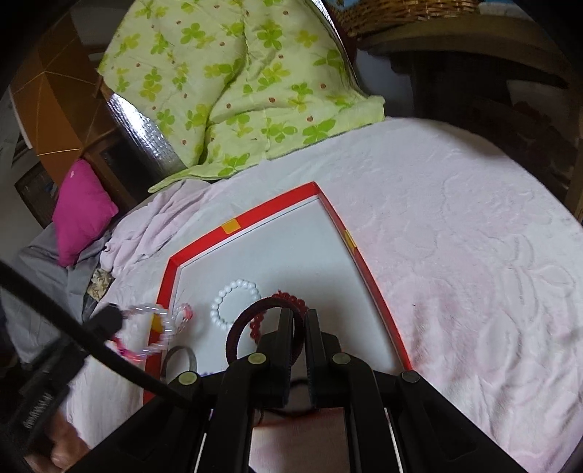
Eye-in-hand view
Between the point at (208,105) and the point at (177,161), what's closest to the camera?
Pretty sure it's the point at (208,105).
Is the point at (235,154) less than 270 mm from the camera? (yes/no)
no
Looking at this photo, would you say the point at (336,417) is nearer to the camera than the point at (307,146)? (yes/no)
yes
